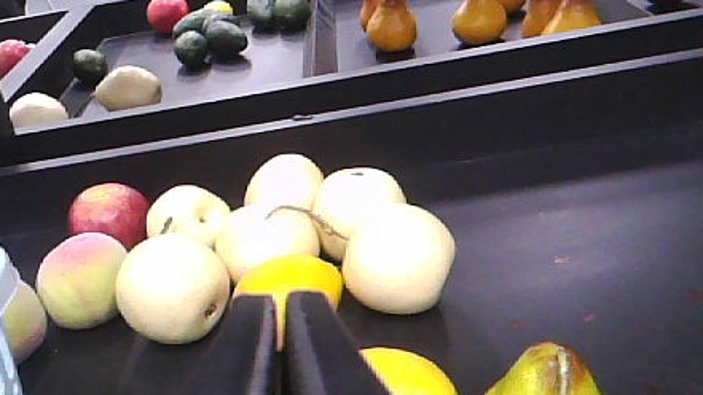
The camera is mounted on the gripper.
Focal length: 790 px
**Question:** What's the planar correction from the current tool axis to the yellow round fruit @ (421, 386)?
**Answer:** Move 84 mm right and 206 mm down.

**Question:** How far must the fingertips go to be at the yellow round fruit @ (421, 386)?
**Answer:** I'd put it at 343 mm.

